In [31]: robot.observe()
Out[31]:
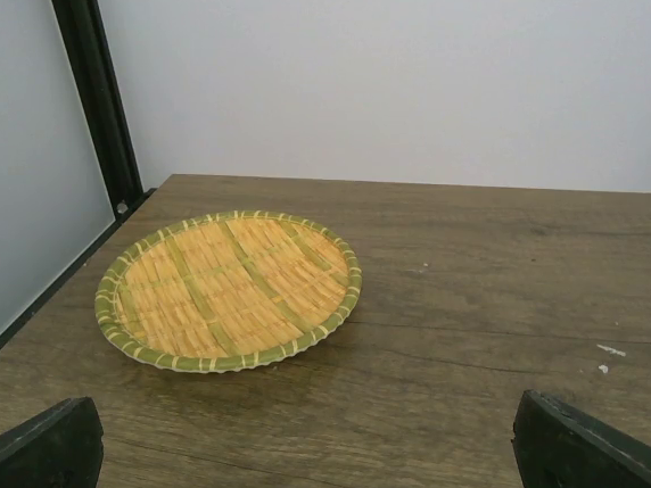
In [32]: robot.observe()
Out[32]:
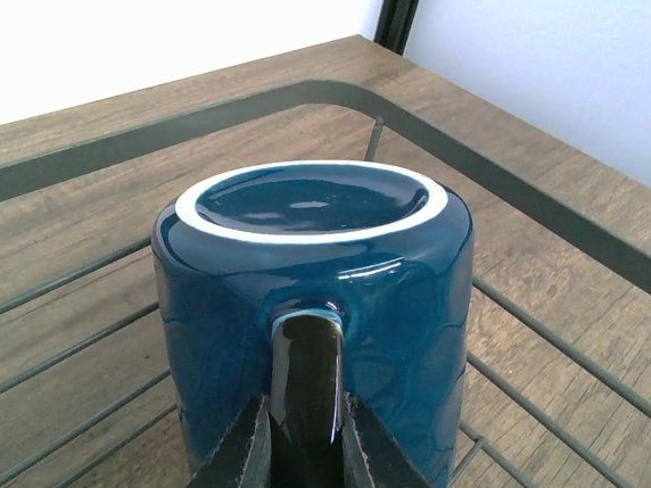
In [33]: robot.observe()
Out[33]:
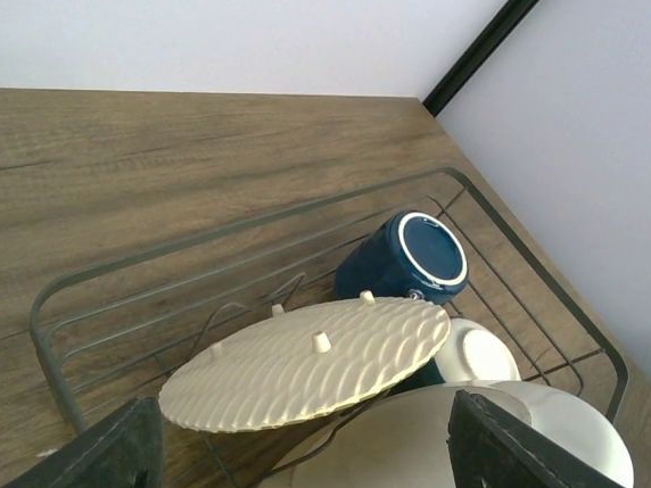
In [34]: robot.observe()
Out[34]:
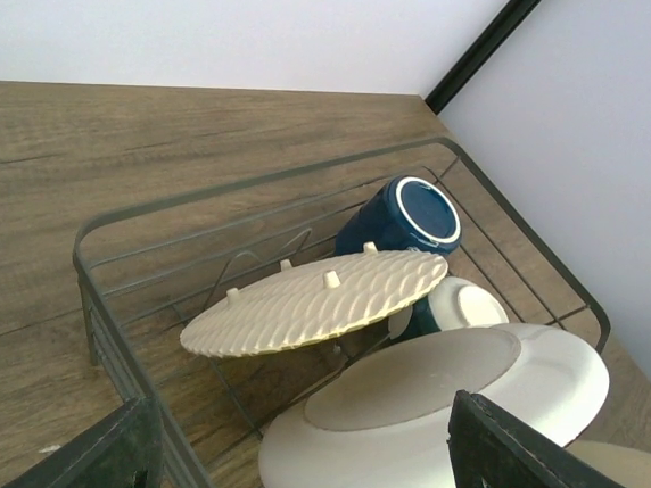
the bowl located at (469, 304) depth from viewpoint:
375 mm
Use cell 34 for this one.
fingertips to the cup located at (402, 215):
293 mm
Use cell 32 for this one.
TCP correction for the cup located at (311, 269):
Right 1 mm, up 33 mm
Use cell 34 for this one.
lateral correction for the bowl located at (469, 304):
Right 139 mm
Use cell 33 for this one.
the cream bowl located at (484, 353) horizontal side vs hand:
Right
